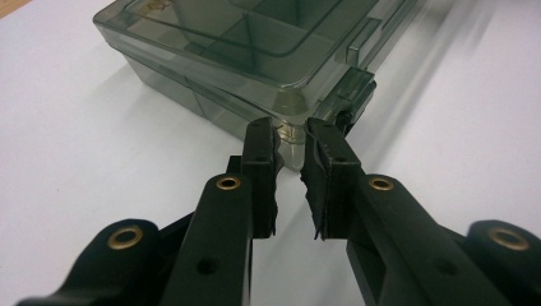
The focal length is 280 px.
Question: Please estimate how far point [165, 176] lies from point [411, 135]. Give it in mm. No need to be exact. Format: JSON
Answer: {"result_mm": 133}

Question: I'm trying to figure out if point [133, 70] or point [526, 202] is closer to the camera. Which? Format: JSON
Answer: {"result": "point [526, 202]"}

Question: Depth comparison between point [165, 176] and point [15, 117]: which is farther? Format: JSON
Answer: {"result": "point [15, 117]"}

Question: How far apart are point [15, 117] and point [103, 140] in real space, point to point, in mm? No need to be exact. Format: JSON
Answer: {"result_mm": 72}

